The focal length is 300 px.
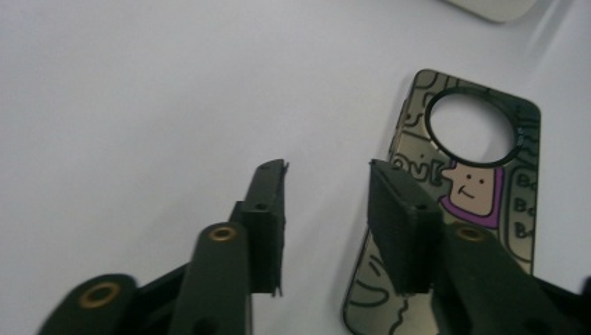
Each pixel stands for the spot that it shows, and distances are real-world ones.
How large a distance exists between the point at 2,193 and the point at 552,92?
1.117 feet

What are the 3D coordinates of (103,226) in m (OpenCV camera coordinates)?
(-0.100, 0.031, 0.157)

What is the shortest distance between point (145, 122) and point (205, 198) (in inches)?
2.57

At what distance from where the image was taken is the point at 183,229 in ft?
0.52

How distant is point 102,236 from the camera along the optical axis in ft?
0.51

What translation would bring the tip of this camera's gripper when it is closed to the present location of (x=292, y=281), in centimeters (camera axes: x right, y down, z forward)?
(-1.1, 4.8, 3.4)

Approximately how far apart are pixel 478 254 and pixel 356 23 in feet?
0.67

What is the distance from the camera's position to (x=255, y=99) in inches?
7.62

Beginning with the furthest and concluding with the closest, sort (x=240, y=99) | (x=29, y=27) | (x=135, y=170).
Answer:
(x=29, y=27) > (x=240, y=99) > (x=135, y=170)

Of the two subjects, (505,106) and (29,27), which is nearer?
(505,106)

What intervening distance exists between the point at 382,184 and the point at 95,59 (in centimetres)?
21.4

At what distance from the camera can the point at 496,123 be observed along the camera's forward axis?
7.46 inches

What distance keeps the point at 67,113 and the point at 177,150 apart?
77 millimetres

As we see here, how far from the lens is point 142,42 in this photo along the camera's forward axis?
0.21 metres

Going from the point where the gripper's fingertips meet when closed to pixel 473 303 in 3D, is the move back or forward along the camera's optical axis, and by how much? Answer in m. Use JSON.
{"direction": "back", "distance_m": 0.060}

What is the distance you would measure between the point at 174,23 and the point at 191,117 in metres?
0.09

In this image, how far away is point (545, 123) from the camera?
19.1cm

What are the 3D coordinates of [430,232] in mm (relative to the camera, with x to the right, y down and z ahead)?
(33, 16, 74)

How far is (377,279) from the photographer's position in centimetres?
14.1

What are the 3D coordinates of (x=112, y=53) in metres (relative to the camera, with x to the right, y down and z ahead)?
(-0.127, -0.079, 0.208)

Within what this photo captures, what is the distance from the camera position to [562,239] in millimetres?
159

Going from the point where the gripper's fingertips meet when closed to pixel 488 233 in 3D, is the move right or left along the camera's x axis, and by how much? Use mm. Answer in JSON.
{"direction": "right", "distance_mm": 36}

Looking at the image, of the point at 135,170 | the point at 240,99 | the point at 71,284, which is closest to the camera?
the point at 71,284

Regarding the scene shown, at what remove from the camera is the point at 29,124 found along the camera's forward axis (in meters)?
0.18

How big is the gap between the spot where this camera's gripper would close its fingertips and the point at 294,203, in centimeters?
5.4

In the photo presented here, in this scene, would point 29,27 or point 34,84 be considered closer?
point 34,84

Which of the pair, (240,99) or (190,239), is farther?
(240,99)
